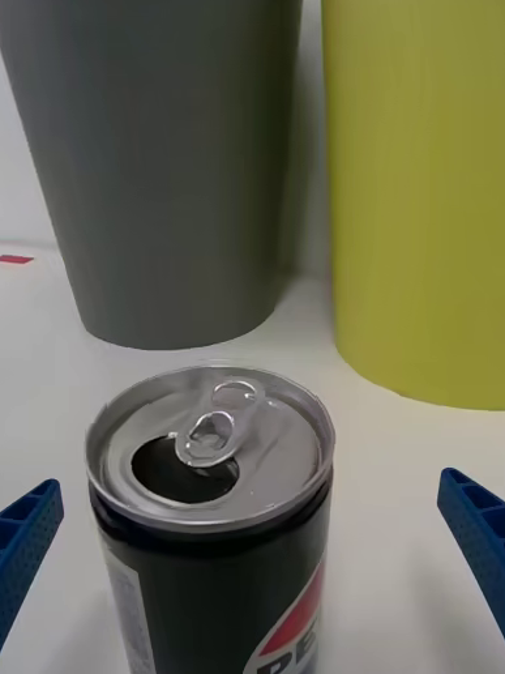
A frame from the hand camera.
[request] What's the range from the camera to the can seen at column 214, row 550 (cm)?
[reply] 9 cm
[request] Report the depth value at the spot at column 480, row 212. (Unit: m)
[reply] 0.23 m
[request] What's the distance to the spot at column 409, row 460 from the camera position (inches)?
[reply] 10 in
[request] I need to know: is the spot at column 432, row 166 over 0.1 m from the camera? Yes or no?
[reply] Yes
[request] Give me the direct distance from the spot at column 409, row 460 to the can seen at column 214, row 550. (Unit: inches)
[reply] 7 in
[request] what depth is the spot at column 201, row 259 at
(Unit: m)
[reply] 0.33 m
